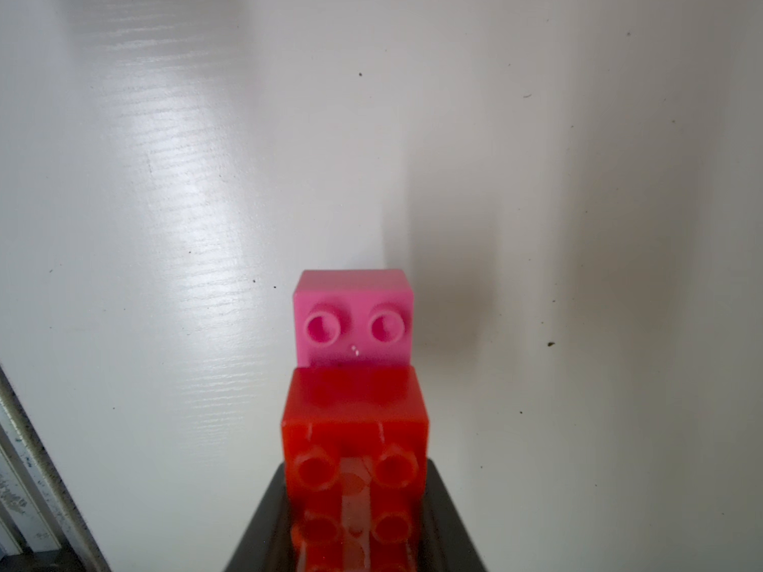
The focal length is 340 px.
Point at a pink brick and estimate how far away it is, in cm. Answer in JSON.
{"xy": [353, 306], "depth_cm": 8.4}
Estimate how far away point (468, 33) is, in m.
0.151
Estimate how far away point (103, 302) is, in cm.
18.7
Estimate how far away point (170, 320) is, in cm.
19.2
